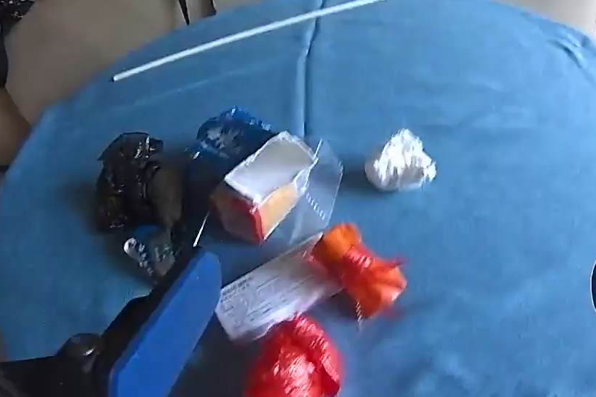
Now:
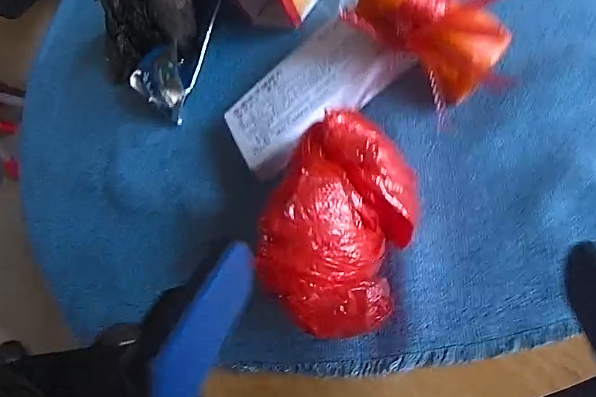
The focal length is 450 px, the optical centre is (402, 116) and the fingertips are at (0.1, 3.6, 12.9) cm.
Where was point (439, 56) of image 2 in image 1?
[362, 292]
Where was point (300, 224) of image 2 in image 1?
[278, 377]
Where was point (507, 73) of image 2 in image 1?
[400, 305]
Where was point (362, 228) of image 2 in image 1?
[312, 384]
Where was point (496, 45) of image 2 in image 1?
[396, 290]
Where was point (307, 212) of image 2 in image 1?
[283, 372]
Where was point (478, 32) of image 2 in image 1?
[387, 282]
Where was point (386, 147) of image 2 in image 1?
[328, 341]
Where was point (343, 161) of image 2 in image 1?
[304, 346]
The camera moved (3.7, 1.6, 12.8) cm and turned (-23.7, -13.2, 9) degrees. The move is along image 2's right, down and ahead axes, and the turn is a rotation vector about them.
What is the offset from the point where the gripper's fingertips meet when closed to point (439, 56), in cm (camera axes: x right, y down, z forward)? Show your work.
Match in image 1: (362, 292)
Lens distortion: too large to triangulate
Estimated depth ≈ 18.7 cm
Right of the camera = (x - centre x) · depth / focal length = (439 - 402) · 18.7 / 450 = 1.5 cm
Down from the camera = (y - centre y) · depth / focal length = (56 - 116) · 18.7 / 450 = -2.5 cm
Offset = (right, down, depth) - fingertips = (1.5, -2.5, 18.7) - (0.1, 3.6, 12.9) = (1.4, -6.1, 5.8) cm
Between the fingers? no
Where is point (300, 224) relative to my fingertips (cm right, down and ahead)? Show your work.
Match in image 1: (278, 377)
Lens distortion: too large to triangulate
Estimated depth ≈ 14.4 cm
Right of the camera ≈ -3.4 cm
Down from the camera ≈ 3.6 cm
Offset = (right, down, depth) - fingertips = (-3.4, 3.6, 14.4) - (0.1, 3.6, 12.9) = (-3.5, 0.0, 1.5) cm
Between the fingers? maybe
